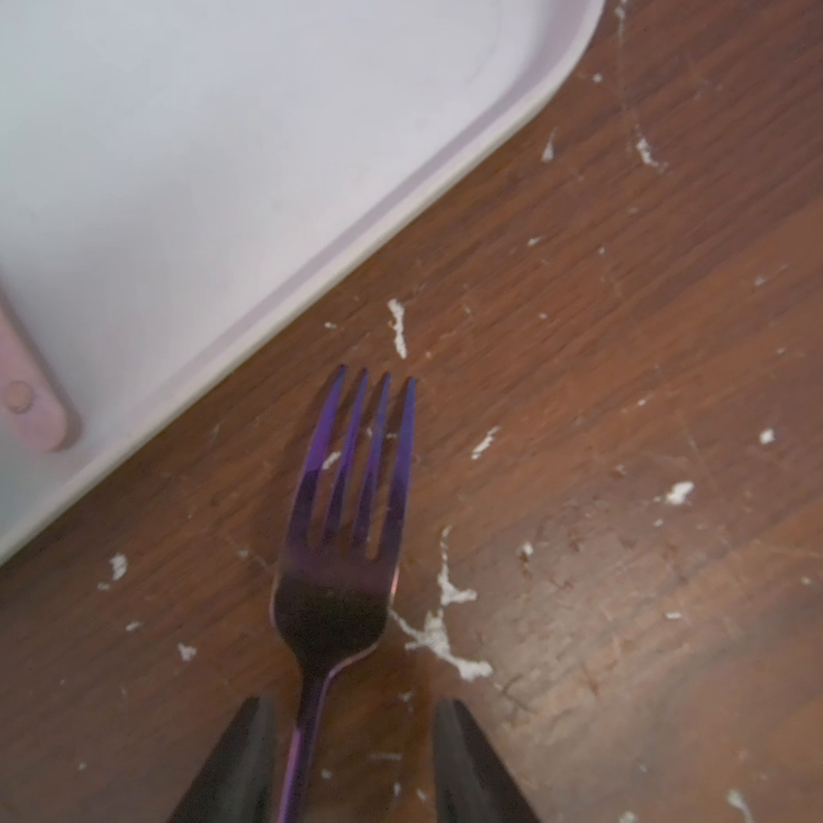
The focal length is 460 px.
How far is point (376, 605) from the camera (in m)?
0.10
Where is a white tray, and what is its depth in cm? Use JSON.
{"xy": [176, 155], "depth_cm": 11.5}
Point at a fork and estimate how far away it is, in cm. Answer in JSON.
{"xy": [332, 594], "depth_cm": 10.1}
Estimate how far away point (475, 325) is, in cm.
11.3
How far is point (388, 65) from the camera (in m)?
0.12
